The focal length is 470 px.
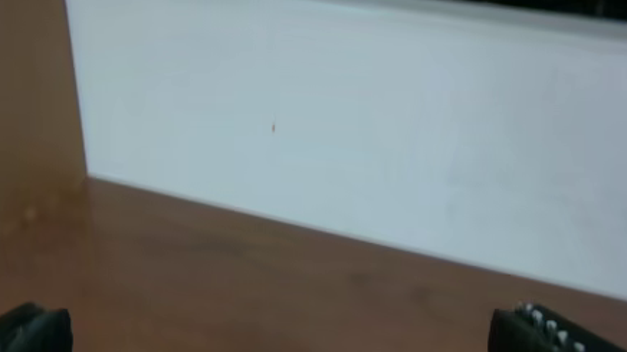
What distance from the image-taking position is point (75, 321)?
1.850 feet

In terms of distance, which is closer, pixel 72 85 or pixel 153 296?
pixel 153 296

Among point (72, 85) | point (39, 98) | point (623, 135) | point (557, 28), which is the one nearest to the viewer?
point (557, 28)

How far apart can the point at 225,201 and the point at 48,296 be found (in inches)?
12.44

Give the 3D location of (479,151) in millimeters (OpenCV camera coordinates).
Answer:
(234, -35, 677)

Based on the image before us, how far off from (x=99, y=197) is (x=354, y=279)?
0.459 metres

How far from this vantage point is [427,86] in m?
0.650

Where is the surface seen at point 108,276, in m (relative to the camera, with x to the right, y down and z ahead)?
(-0.286, 0.140, 0.636)

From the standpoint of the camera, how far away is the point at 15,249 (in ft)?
2.162

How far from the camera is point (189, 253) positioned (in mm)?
699

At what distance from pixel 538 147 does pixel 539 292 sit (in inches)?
8.75

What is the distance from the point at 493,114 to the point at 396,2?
201 millimetres

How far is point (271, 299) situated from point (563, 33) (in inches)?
19.79

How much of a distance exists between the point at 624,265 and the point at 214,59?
2.225 feet

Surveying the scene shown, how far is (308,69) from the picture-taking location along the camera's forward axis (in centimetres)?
67.4

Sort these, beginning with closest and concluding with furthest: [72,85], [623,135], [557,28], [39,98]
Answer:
[557,28]
[623,135]
[39,98]
[72,85]

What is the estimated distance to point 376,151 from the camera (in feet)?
2.331

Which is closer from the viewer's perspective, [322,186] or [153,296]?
[153,296]

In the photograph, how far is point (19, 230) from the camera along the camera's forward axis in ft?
2.280

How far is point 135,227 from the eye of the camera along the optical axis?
0.736m

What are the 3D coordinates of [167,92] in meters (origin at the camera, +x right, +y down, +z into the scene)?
(-0.237, -0.135, 0.741)

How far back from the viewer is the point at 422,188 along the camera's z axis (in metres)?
0.724

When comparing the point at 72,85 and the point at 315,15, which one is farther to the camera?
the point at 72,85
